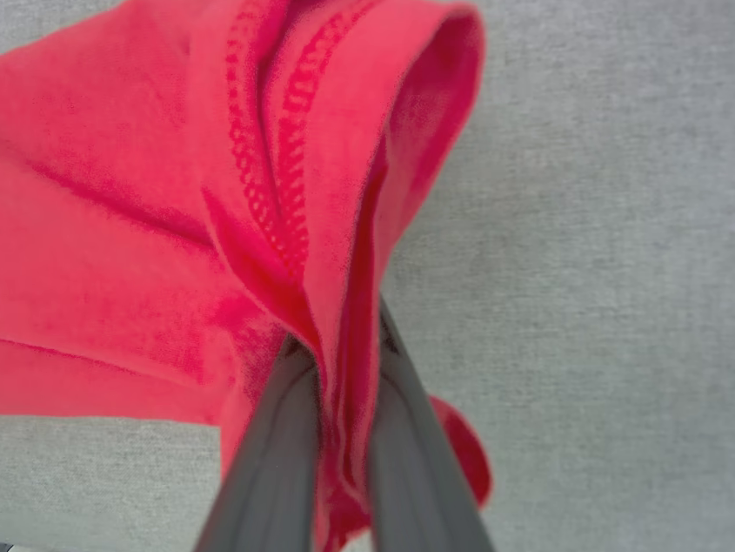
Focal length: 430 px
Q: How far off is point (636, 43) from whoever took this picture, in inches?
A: 5.5 inches
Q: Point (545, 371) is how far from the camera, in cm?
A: 14.8 centimetres
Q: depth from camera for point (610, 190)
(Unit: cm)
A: 14.3 centimetres
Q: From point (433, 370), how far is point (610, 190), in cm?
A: 8.3 centimetres
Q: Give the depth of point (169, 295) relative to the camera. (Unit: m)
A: 0.153 metres
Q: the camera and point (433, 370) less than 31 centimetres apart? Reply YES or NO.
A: YES
